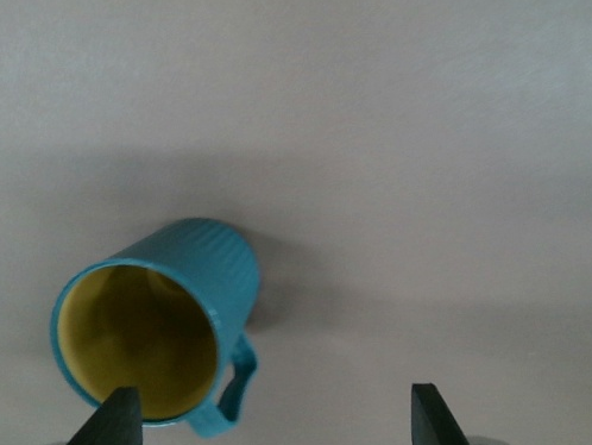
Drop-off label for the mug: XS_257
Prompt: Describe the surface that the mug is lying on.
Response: A plain, smooth grey surface

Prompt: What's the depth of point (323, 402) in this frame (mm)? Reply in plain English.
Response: Point (323, 402) is at a depth of 306 mm.

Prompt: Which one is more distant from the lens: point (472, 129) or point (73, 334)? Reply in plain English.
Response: Of point (472, 129) and point (73, 334), the more remote from the camera is point (472, 129).

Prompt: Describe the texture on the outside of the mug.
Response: The outside of the mug has ridges running along it.

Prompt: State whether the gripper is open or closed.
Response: The gripper is open, with its two dark fingers spread apart.

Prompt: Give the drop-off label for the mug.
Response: The drop-off label for the mug is XS_257.

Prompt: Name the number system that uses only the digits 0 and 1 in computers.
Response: Binary

